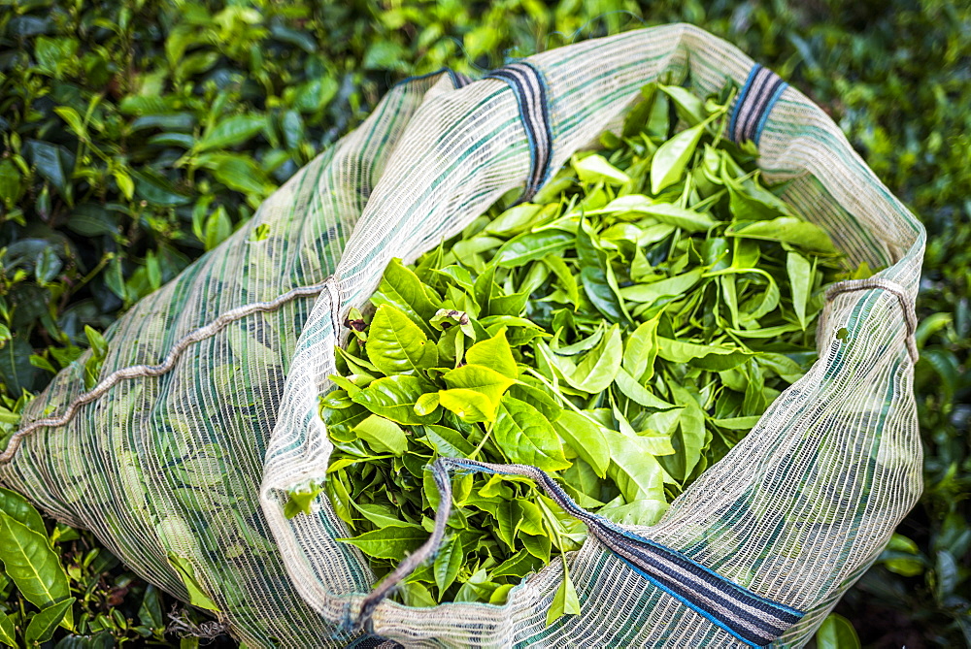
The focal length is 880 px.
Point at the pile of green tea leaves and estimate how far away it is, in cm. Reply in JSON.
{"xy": [575, 353], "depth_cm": 62.9}
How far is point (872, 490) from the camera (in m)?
0.58
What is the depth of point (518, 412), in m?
0.55
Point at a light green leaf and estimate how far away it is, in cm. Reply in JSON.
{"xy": [786, 234], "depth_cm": 67.6}
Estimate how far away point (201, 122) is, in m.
0.83
